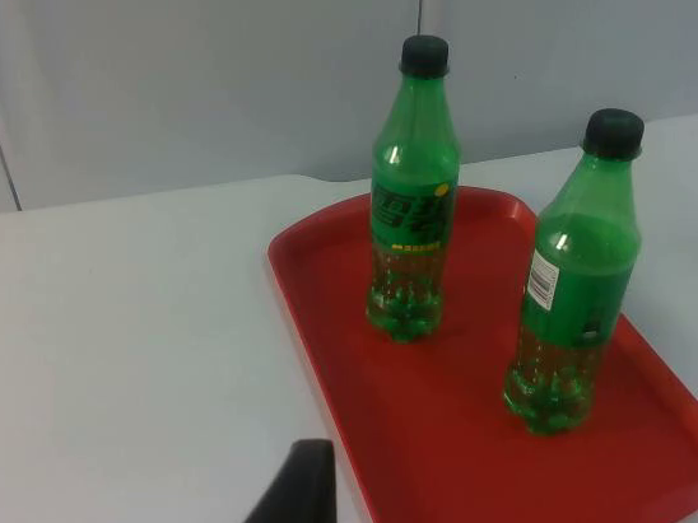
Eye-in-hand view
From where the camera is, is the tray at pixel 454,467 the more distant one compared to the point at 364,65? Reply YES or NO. NO
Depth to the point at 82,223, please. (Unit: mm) 740 millimeters
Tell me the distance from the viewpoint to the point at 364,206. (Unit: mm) 719 millimeters
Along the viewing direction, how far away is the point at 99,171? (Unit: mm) 747 millimeters
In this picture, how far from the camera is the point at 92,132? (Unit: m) 0.720 meters
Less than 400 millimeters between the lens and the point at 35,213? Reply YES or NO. NO
